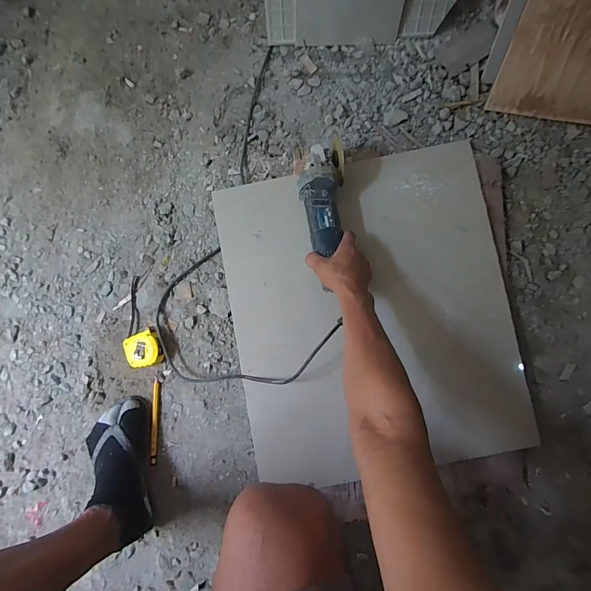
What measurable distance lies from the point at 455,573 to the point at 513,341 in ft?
1.661

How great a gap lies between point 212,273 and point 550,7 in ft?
2.676

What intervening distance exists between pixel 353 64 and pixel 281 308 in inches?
22.84

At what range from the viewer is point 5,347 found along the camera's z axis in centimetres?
73.5

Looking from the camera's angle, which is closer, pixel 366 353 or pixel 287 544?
pixel 287 544

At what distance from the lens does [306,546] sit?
323mm

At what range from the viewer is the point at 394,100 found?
2.473 feet

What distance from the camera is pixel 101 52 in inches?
31.96

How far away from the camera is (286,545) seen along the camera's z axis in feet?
1.045

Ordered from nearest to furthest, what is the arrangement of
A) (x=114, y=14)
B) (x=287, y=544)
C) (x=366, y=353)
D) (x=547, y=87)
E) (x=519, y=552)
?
(x=287, y=544) < (x=366, y=353) < (x=519, y=552) < (x=547, y=87) < (x=114, y=14)

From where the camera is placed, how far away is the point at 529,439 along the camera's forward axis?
23.89 inches

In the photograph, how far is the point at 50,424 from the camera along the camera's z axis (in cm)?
70.9

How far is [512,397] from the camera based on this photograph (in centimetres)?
62.0

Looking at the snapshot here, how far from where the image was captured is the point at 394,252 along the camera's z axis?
671mm

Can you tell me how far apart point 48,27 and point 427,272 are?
1069 millimetres

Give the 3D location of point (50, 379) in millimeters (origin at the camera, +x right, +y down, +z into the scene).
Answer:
(-518, 178, 720)

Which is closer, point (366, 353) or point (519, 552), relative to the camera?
point (366, 353)

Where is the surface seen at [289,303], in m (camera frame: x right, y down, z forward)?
(-0.011, 0.015, 0.672)

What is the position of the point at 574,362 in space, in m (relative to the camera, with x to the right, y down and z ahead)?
(0.550, 0.132, 0.674)

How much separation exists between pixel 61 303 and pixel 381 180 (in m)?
0.728

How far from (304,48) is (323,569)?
3.066 ft

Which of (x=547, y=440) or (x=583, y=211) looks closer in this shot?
(x=547, y=440)

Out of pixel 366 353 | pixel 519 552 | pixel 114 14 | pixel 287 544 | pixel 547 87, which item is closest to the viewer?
pixel 287 544
